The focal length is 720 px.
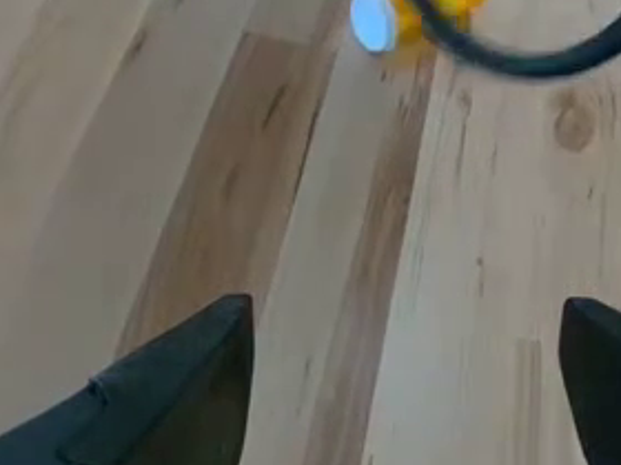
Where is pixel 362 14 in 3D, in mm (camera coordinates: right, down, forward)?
(24, -98, 317)

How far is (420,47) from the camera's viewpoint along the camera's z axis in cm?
32.7

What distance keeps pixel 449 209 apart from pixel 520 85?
7.9 centimetres

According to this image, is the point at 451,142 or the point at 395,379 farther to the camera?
the point at 451,142

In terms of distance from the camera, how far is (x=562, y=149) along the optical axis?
0.997 ft

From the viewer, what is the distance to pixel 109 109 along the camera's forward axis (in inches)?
11.70

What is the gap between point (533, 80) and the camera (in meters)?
0.321

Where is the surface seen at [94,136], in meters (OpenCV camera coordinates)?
(-0.085, -0.039, 0.290)

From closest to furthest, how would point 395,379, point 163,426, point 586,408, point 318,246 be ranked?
point 163,426
point 586,408
point 395,379
point 318,246

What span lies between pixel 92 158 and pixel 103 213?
0.086 feet

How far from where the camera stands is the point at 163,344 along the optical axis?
0.086 m

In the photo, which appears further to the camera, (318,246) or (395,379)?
(318,246)

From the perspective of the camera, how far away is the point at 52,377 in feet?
0.794

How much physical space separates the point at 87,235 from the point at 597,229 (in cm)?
19.9

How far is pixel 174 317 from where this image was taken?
10.05 inches

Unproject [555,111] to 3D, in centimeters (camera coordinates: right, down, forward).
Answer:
(11.0, -5.4, 31.4)

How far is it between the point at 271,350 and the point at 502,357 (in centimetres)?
8.2

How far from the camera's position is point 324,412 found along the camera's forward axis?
0.795 ft

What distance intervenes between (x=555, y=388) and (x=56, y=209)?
0.634ft

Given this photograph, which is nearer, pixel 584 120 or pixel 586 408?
pixel 586 408

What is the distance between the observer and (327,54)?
0.321 meters

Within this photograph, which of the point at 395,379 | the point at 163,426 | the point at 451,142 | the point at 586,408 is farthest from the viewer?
the point at 451,142

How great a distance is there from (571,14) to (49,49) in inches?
9.65
